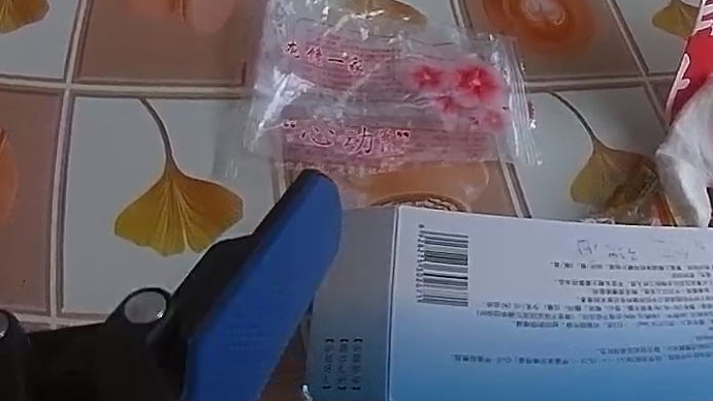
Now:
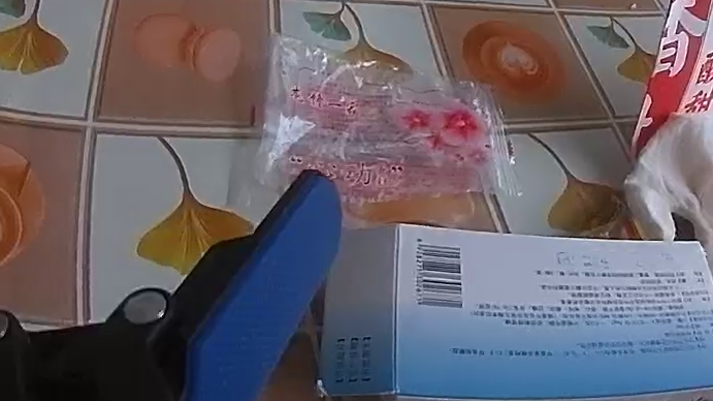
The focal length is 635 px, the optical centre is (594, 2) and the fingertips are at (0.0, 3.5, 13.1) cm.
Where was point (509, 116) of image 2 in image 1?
[531, 72]
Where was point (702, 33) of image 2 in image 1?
out of view
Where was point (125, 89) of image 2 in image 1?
[107, 46]
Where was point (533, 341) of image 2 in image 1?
[547, 346]
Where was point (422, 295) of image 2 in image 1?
[422, 290]
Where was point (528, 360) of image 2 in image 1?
[540, 368]
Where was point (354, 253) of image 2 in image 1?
[351, 247]
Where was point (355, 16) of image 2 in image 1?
out of view
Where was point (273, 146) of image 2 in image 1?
[266, 108]
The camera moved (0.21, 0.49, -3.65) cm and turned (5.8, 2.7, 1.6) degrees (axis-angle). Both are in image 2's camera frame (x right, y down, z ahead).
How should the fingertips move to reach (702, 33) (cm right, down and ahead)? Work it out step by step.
Same point in image 1: out of view, so can't triangulate
Estimated depth ≈ 33.6 cm
Right of the camera = (x − centre x) × depth ÷ focal length = (702 − 594) × 33.6 ÷ 635 = 5.7 cm
Down from the camera = (y − centre y) × depth ÷ focal length = (33 − 2) × 33.6 ÷ 635 = 1.6 cm
Offset = (right, down, depth) − fingertips = (5.7, 1.6, 33.6) − (0.0, 3.5, 13.1) = (5.7, -1.9, 20.5) cm
Between the fingers? no
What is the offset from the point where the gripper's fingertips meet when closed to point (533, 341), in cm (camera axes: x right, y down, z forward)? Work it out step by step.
Same point in image 1: (547, 346)
Lens distortion: significant, but it mostly cancels in the depth
Without the rotation = (547, 346) rotated by (-5.8, -2.7, -1.6) degrees = (524, 438)
Shift in y = 438 − 341 = 97 px
Pixels from centre = 438 − 2 = 436 px
Depth = (focal length × move down − pixels from centre × move ahead) ÷ shift = (635 × 0.49 − 436 × (-3.65)) ÷ 97 = (311.15 − (-1591.4)) ÷ 97 = 1902.55 ÷ 97 = 19.6 cm
Right of the camera ≈ -2.1 cm
Down from the camera ≈ 11.7 cm
Offset = (right, down, depth) − fingertips = (-2.1, 11.7, 19.6) − (0.0, 3.5, 13.1) = (-2.1, 8.2, 6.5) cm
Between the fingers? no
